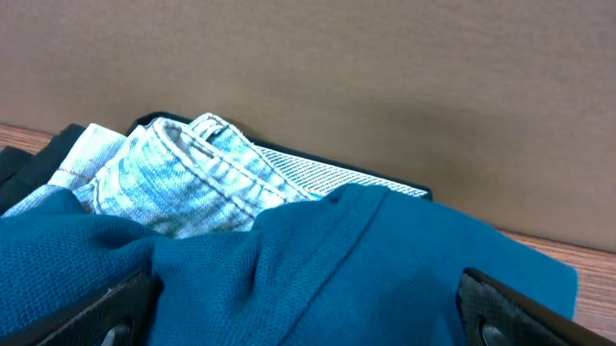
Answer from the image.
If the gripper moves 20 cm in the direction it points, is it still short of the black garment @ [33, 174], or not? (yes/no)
no
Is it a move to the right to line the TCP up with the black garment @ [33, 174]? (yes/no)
no
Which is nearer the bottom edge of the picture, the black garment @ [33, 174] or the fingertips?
the fingertips
